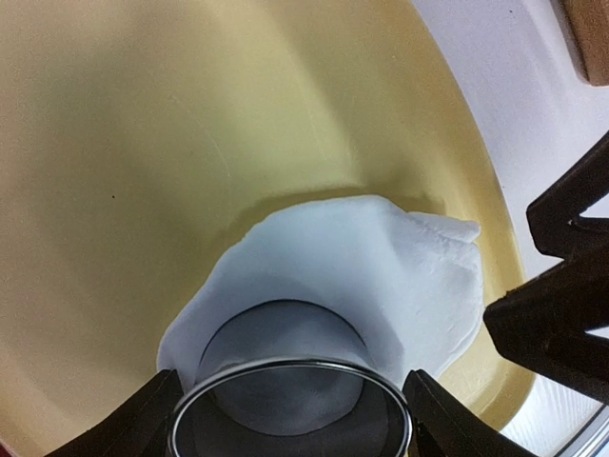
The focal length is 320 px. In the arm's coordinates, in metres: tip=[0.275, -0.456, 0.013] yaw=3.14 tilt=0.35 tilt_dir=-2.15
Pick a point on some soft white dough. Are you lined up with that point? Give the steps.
Soft white dough: at (398, 271)
Going straight down, the gripper lands at: (297, 386)
Offset right in the image ~ 0.028 m
Offset up in the image ~ 0.038 m
Image right, in the arm's axes = (cos(yaw), sin(yaw)) = (cos(3.14), sin(3.14)) = (-1.000, 0.002)
Image up, in the arm's axes = (-sin(yaw), cos(yaw)) = (-0.002, -1.000)
Move = offset right * image right + offset up * image up = 0.028 * (-1.000, 0.002) + 0.038 * (-0.002, -1.000) = (-0.028, -0.038) m
Goal = tip + move = (0.275, -0.456) + (-0.028, -0.038) = (0.247, -0.494) m
Length of the move = sqrt((-0.028)**2 + (-0.038)**2) = 0.047 m
Lined up (within 0.02 m)? 0.047 >= 0.02, so no
